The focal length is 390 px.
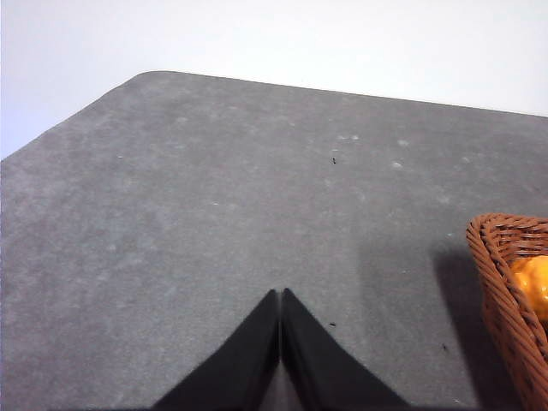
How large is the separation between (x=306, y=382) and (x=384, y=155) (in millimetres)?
459

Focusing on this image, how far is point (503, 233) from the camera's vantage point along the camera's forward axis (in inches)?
10.99

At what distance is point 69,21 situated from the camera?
69.1 cm

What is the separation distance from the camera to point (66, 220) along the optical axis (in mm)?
335

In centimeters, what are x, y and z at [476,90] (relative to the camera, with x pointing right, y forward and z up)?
(34.5, 70.5, 20.7)

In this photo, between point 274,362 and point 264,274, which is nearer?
point 274,362

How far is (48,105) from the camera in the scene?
30.37 inches

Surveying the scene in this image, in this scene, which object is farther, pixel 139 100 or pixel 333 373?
pixel 139 100

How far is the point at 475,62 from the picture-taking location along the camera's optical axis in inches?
26.80

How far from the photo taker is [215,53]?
706mm

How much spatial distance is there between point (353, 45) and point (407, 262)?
481 millimetres

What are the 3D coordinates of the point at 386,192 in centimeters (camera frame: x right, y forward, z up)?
(11.2, 42.9, 1.4)

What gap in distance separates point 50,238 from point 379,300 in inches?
10.41

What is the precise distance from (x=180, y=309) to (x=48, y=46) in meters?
0.679

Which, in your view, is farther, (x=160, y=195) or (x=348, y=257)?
(x=160, y=195)

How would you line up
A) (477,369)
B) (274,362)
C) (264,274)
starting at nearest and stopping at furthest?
(274,362) < (477,369) < (264,274)

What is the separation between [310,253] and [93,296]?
6.54 inches

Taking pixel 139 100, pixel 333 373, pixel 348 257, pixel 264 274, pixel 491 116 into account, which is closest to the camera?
pixel 333 373

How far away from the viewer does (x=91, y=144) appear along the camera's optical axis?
0.457 metres

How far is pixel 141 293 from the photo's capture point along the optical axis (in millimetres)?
277

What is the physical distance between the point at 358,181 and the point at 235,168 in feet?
0.461

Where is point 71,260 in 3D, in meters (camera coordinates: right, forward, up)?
(-0.162, 0.297, -0.042)

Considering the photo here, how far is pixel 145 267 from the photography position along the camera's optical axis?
29.8cm
